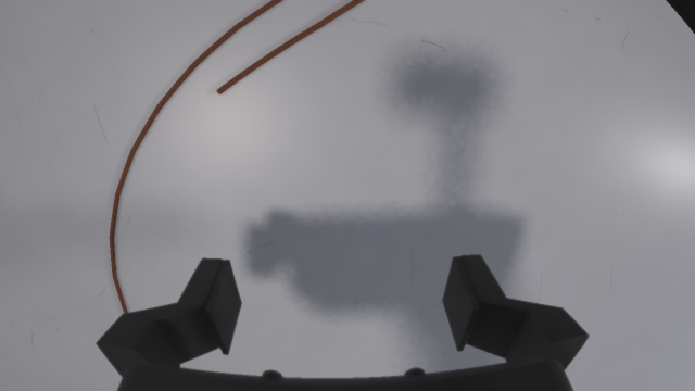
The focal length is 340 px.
Query: Is the spot at pixel (601, 86) sitting left or right of the fingertips?
Result: right
Query: What tool-frame translation puts the tip on the spot at pixel (657, 177)? Report lengths in mm. Roughly is fine.
Result: 246 to the right, then 9 up, then 73 forward
Query: Estimate how much forward motion is left before the fingertips draw even with the spot at pixel (601, 86). Report lengths in mm. Roughly is fine. Leave out the unit.
Result: 85
Query: Gripper needs to go left or right to reach the spot at pixel (629, 342)?
Result: right
